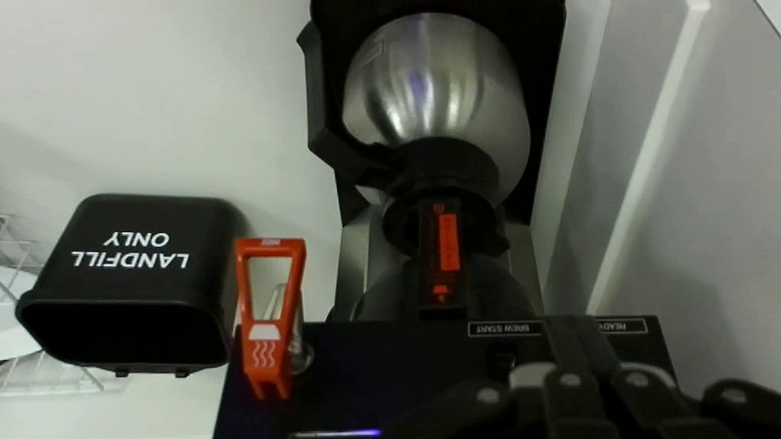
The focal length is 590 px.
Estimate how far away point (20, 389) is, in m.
0.87
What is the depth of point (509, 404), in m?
0.12
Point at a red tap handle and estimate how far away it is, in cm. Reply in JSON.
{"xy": [268, 335], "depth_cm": 23.5}
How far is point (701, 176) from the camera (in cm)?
38.9
